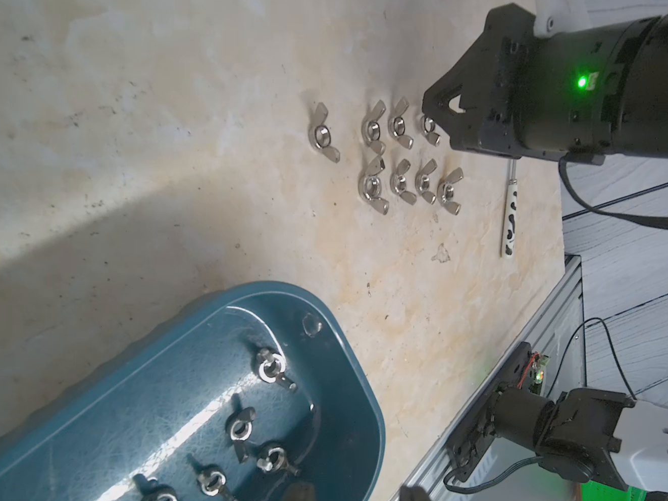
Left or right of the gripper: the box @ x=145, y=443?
Left.

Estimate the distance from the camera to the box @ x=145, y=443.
Approx. 0.190 meters.

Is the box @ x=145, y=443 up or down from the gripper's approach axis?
Down.

